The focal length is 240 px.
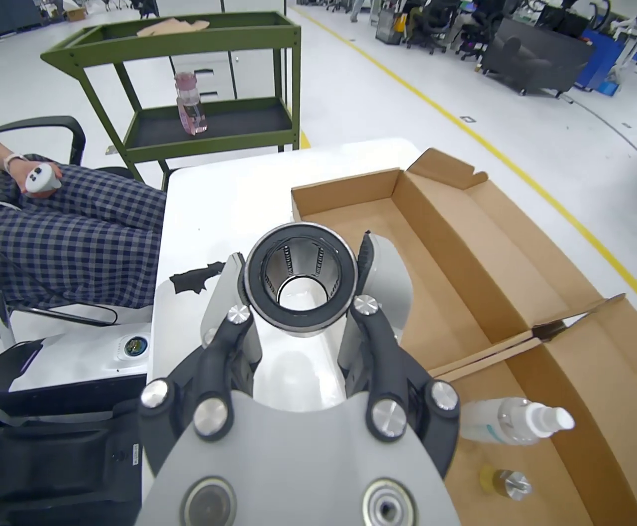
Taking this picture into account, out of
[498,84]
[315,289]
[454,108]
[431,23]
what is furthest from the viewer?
[431,23]

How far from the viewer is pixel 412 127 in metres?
1.795

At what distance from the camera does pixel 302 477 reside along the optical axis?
48 mm

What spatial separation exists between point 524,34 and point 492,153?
1808mm

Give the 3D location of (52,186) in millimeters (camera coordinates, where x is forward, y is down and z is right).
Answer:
(462, -144, -547)

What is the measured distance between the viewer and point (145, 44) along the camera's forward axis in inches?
22.52

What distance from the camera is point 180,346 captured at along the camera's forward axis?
1.008 feet

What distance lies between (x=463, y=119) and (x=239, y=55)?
179.5 cm

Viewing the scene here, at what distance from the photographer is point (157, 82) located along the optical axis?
6.991 ft

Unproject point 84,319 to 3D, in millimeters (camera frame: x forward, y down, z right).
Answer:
(638, 184, -643)

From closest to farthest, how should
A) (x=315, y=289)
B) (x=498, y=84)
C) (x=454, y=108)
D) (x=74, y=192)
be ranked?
(x=315, y=289) < (x=74, y=192) < (x=454, y=108) < (x=498, y=84)

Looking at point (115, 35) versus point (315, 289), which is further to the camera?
point (115, 35)

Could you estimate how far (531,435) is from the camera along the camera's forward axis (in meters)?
0.167

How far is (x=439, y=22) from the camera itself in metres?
2.827

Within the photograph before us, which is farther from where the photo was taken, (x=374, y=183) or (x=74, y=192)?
(x=74, y=192)

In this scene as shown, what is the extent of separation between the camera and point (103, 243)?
0.481m

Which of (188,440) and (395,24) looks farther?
(395,24)

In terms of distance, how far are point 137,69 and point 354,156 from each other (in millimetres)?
3176

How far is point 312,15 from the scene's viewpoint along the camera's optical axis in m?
4.258

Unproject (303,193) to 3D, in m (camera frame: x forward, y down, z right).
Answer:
(0.405, -0.104, -0.016)

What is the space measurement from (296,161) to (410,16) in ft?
13.291

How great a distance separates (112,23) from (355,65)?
263.7 centimetres

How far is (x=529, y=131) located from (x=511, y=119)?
7.84 inches
